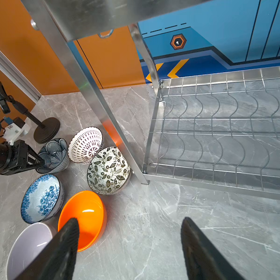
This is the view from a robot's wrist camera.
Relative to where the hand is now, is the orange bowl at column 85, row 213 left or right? left
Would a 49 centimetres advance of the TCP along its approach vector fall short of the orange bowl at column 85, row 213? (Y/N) N
